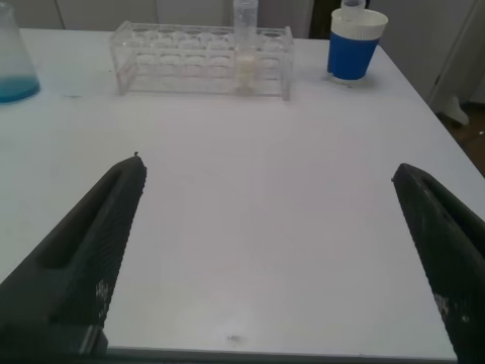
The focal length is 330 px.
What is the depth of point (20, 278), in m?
0.07
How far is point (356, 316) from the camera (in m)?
0.23
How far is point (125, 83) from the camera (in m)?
0.46
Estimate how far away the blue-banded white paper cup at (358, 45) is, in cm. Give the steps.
True size: about 6.3 cm
Edges: (331, 43), (376, 47)
Size in the image = sqrt((376 - 331)^2 + (47 - 43)^2) = 45 px
Depth = focal length * true size / size in the image = 330 * 6.3 / 45 = 46.2 cm
